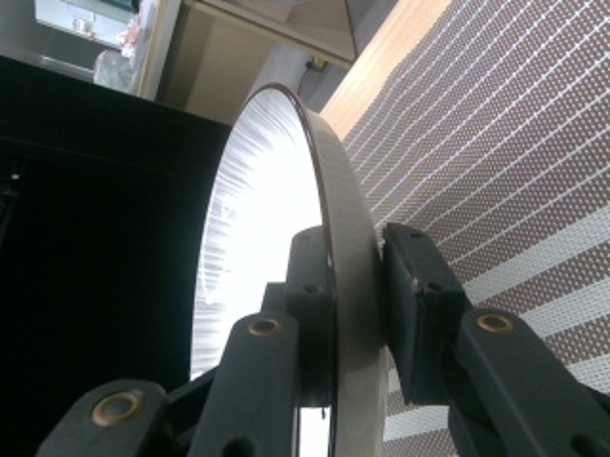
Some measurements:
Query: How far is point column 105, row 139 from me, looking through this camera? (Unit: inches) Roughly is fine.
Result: approximately 52 inches
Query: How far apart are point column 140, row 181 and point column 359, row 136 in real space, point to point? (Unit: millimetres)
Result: approximately 1240 millimetres
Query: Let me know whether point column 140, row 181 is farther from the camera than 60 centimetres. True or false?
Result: true
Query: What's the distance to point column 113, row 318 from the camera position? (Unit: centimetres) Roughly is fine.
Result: approximately 131 centimetres
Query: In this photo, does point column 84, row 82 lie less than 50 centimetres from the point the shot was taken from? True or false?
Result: false
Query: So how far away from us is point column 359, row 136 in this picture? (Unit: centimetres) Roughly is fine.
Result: approximately 30 centimetres
